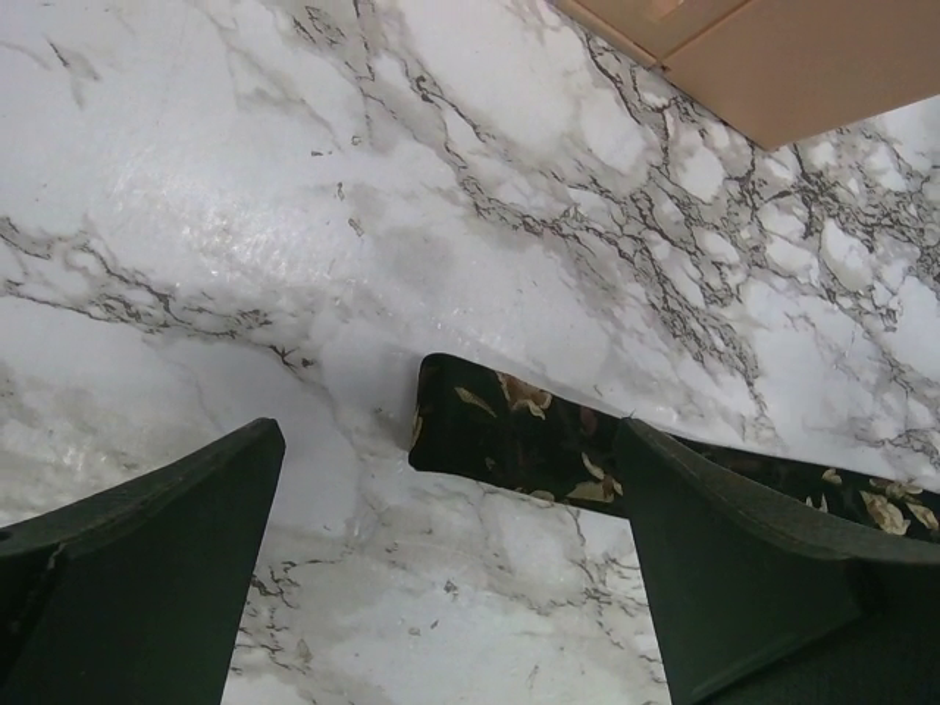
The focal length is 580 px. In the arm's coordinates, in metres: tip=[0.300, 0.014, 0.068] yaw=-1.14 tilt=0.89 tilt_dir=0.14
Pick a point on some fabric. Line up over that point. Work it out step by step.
Fabric: at (488, 426)
Going straight down, the gripper lands at: (424, 419)
Error right in the image ≈ 0.020 m
Error up in the image ≈ -0.002 m
Image right, in the arm's axes = (cos(yaw), sin(yaw)) = (cos(-1.14), sin(-1.14)) = (0.418, -0.909)
Image up, in the arm's axes = (-sin(yaw), cos(yaw)) = (0.909, 0.418)
Move = error right * image right + error up * image up = 0.020 * (0.418, -0.909) + (-0.002) * (0.909, 0.418) = (0.007, -0.019) m
Goal = tip + move = (0.300, 0.014) + (0.007, -0.019) = (0.307, -0.005) m
Length of the move = sqrt(0.007^2 + (-0.019)^2) = 0.02025 m
Lined up to begin with (within 0.02 m)? 0.02025 >= 0.02, so no
